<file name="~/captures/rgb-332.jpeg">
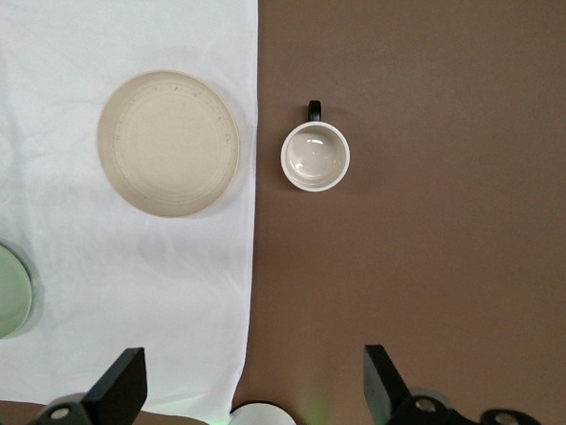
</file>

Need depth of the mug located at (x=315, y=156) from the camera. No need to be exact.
~59 centimetres

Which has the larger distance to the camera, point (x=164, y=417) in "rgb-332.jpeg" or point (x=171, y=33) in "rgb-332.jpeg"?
Point (x=164, y=417) in "rgb-332.jpeg"

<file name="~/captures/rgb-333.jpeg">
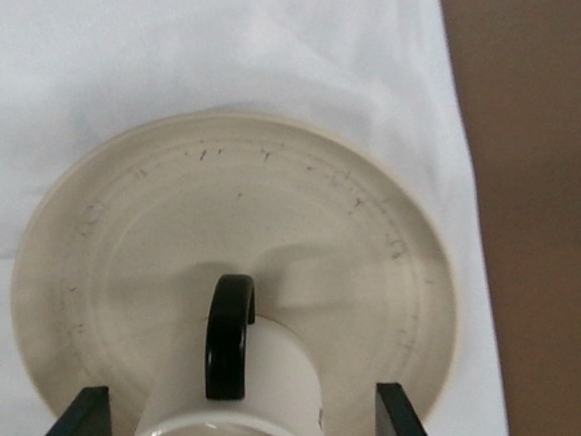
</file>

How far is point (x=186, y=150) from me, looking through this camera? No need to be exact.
~25 centimetres

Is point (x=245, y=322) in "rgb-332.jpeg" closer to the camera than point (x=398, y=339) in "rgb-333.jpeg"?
Nope

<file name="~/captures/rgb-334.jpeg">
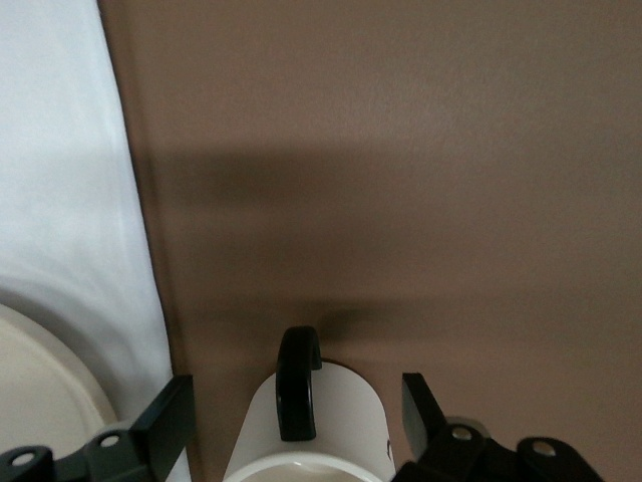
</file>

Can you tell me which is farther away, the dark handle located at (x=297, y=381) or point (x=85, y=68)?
Point (x=85, y=68)

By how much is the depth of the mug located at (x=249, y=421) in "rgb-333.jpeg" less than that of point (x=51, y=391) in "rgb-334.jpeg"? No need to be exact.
4 centimetres

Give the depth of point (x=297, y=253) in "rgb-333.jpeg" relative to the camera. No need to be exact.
~27 centimetres

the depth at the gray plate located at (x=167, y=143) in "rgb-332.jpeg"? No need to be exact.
~59 centimetres

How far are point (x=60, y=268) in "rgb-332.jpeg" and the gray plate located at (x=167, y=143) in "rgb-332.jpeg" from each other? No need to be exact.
~30 centimetres

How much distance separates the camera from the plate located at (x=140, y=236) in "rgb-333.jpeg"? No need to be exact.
~27 centimetres

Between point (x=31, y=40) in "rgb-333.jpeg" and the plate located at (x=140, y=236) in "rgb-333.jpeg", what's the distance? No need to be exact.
~11 centimetres

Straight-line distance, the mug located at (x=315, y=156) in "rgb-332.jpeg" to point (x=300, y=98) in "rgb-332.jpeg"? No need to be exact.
~9 centimetres

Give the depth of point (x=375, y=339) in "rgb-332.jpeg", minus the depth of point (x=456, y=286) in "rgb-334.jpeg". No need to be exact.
43 centimetres

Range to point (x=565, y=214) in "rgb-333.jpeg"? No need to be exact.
~27 centimetres

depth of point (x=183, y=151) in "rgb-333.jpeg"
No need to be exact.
~25 centimetres

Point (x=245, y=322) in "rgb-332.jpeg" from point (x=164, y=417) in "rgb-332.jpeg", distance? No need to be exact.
~27 centimetres

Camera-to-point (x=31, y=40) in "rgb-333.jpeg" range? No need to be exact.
~24 centimetres

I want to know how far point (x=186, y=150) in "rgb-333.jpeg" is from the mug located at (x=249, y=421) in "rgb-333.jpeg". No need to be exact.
~13 centimetres

